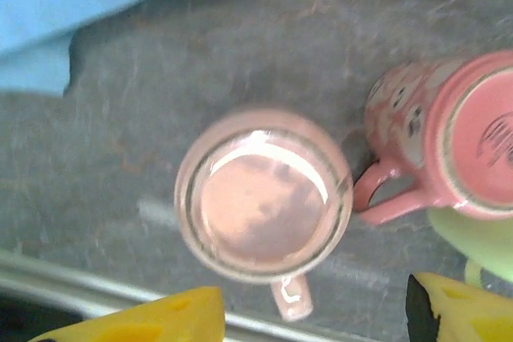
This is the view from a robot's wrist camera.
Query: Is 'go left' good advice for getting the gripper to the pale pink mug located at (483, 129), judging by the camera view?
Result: No.
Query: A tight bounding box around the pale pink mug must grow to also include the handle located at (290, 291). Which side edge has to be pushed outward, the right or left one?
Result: Left.
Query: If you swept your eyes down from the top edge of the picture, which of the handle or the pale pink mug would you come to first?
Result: The pale pink mug.
